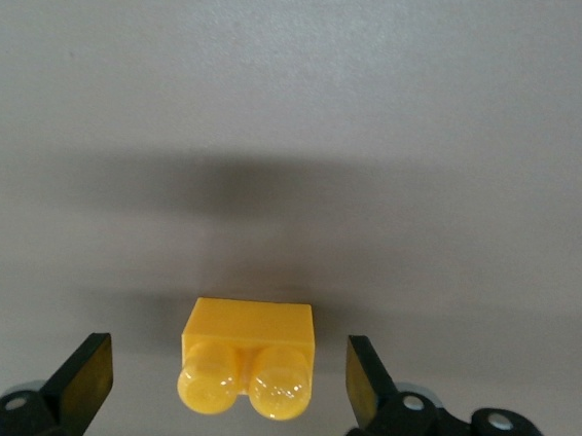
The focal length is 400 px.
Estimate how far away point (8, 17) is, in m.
0.193
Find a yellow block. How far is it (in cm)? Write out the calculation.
Position in the image: (245, 348)
Edges: (182, 353), (313, 364)
Size in pixels = √((313 − 182)² + (364 − 353)²) = 131 px
Actual size ≈ 6.2 cm
Distance = focal length × actual size ÷ size in pixels = 400 × 6.2 ÷ 131 = 18.9 cm
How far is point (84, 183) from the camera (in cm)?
21.1
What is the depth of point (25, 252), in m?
0.223
